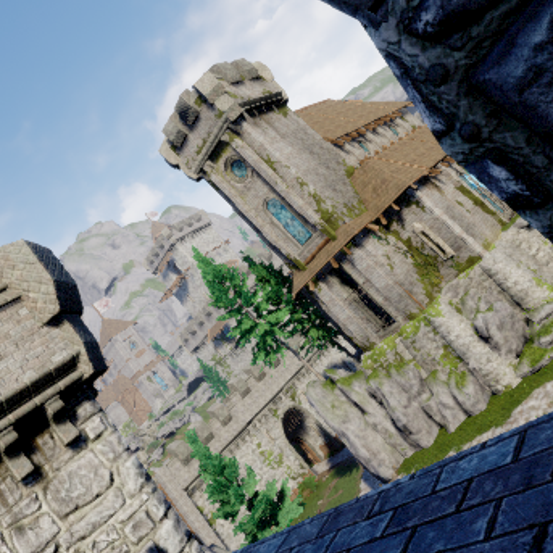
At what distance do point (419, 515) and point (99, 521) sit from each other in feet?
28.0

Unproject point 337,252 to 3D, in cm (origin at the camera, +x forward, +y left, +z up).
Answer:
(3305, -351, 176)

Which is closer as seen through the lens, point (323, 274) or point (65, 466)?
point (65, 466)

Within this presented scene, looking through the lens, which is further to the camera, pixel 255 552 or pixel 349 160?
pixel 349 160

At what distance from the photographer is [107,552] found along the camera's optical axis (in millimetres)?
9381

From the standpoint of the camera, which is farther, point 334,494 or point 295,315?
point 334,494

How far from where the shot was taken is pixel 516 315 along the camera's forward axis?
100 feet

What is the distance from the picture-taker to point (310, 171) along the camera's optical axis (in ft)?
111

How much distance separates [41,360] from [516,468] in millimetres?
9369

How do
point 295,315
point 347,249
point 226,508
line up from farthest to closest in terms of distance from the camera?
point 295,315
point 347,249
point 226,508

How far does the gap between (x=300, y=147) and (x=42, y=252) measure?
26.5 meters

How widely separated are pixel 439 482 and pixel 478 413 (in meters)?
29.8

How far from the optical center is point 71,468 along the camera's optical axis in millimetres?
9689

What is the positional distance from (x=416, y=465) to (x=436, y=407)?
3.22 m

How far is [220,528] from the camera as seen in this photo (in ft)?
163

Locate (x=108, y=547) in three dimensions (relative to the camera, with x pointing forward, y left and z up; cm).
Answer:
(943, 299, -460)

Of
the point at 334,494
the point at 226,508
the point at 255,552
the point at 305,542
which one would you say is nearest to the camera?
the point at 305,542

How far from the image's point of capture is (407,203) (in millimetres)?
33163

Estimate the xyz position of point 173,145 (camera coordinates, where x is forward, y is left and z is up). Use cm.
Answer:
(3655, 769, 977)

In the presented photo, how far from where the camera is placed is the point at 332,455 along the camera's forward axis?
200 feet

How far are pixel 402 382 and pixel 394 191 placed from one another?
36.9 feet

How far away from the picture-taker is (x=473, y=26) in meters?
1.30

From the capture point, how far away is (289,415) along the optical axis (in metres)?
62.9
